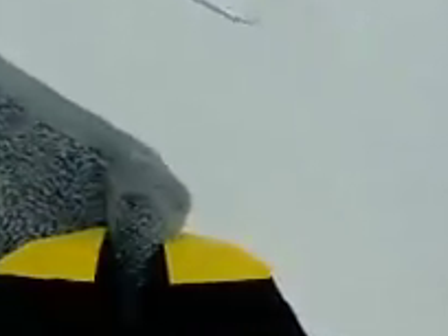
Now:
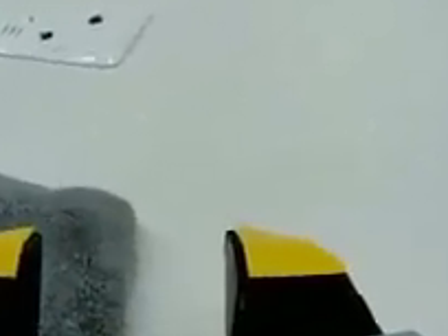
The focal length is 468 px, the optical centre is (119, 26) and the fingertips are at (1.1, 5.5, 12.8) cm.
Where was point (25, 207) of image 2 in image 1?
[96, 158]
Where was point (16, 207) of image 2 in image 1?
[86, 155]
